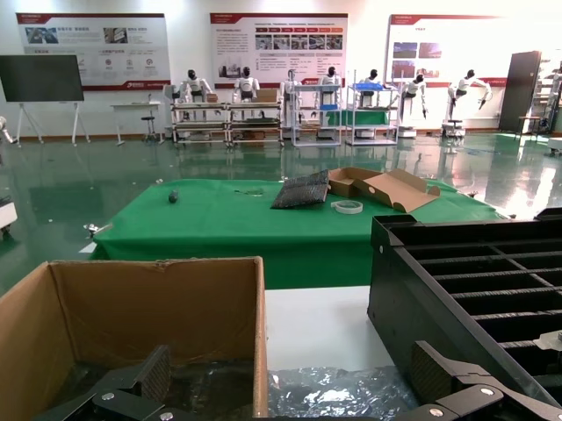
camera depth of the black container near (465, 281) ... 0.40 meters
